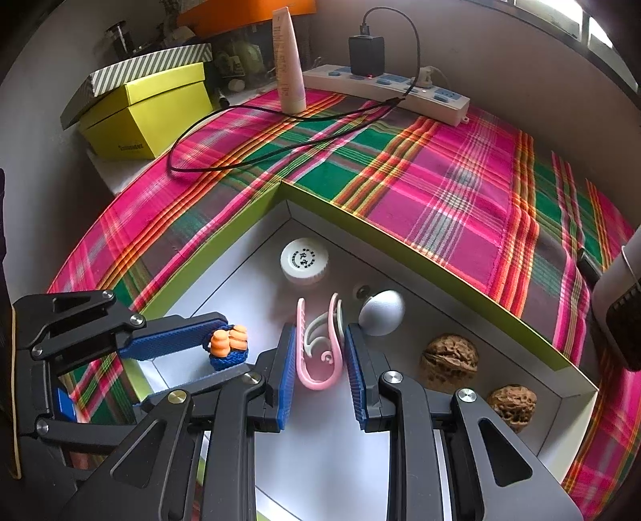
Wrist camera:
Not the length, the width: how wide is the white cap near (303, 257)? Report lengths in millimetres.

26

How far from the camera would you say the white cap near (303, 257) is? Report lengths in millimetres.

134

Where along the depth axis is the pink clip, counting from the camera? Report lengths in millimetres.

110

